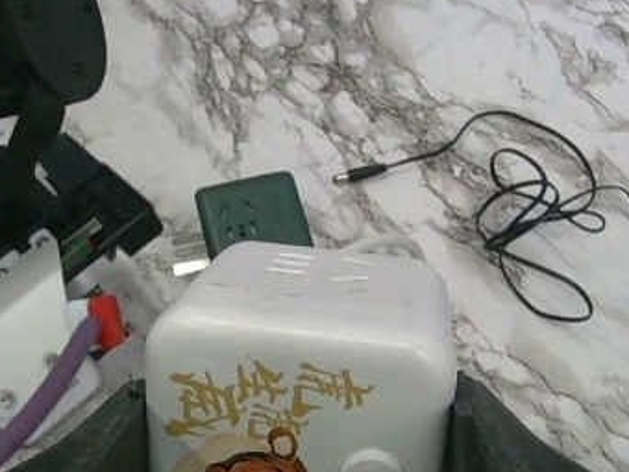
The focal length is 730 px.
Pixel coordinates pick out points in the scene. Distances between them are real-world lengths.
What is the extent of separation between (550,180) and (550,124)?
1.82 inches

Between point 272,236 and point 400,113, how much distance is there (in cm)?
16.2

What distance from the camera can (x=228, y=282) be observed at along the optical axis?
14.4 centimetres

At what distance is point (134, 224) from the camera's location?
1.053ft

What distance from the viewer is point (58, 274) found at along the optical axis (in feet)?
0.91

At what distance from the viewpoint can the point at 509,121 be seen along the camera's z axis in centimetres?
51.3

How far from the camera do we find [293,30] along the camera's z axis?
0.54m

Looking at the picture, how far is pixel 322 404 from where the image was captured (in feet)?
0.42

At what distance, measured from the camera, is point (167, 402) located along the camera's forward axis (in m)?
0.13

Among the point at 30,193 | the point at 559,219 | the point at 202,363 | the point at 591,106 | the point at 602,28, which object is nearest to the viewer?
the point at 202,363

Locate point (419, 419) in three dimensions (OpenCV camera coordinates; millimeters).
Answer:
(19, 33, 126)

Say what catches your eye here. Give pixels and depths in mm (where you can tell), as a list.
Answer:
- thin black cable (542,206)
- white tiger cube (298,409): 128 mm

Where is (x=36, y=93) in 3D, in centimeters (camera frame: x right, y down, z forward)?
(-8.7, -4.4, 23.5)

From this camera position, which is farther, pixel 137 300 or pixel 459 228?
pixel 459 228

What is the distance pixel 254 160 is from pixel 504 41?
0.21 metres

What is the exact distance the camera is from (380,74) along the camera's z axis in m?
0.53

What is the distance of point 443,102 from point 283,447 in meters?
0.42

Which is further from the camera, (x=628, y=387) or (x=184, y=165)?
(x=184, y=165)
